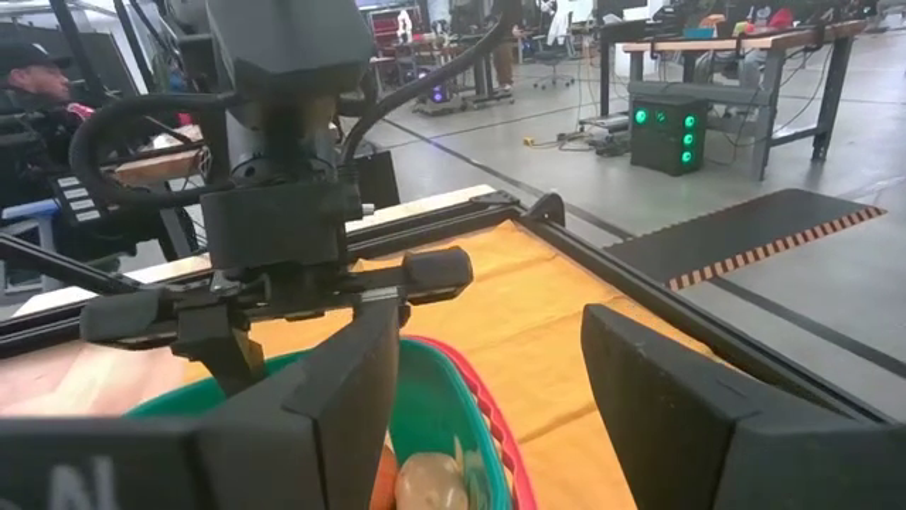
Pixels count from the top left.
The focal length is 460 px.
If I'm the end effector, what's the offset to the basket at column 445, row 405 from my fingertips in mm?
Answer: Travel 15 millimetres left, 128 millimetres down and 131 millimetres forward.
